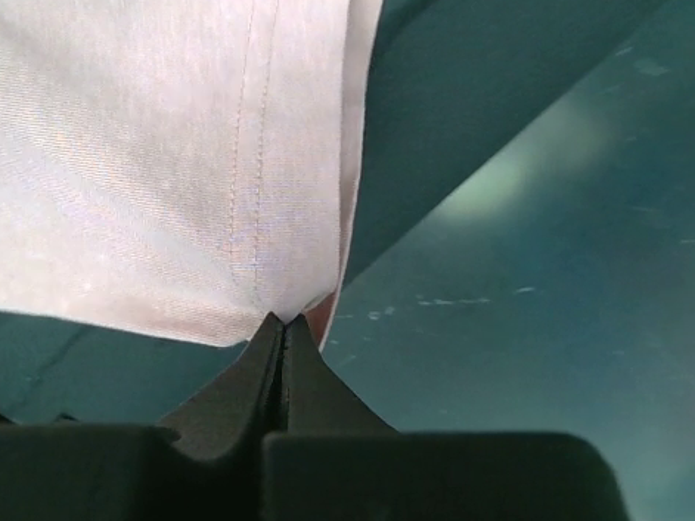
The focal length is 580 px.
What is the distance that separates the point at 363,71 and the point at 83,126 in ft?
0.283

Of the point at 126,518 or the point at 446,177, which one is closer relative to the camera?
the point at 126,518

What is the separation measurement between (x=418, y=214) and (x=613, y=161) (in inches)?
2.68

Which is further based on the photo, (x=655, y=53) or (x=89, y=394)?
(x=89, y=394)

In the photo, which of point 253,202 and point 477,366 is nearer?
point 253,202

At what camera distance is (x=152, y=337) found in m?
0.215

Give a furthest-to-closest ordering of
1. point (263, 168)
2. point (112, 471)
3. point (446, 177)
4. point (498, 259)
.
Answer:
point (498, 259) > point (446, 177) > point (263, 168) > point (112, 471)

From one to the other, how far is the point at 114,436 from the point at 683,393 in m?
0.295

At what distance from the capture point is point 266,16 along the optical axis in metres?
0.157

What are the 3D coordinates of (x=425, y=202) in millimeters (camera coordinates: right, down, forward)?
(27, -20, 201)

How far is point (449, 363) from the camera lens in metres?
0.244

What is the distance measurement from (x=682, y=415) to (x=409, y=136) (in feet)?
0.658

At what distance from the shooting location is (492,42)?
0.173m

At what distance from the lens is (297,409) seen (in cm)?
8.6

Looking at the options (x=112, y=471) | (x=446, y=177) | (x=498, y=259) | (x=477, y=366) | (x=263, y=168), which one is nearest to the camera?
(x=112, y=471)

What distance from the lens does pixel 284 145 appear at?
0.173 m

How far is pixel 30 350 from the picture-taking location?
0.214m

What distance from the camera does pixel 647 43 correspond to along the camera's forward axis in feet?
0.589

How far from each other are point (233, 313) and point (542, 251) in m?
0.116

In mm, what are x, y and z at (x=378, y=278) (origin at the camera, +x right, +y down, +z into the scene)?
(11, 6, 216)

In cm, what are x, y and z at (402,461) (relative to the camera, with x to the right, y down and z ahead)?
(0.3, 1.1, 3.3)

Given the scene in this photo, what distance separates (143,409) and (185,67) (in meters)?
0.143

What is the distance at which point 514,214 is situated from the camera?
0.208m
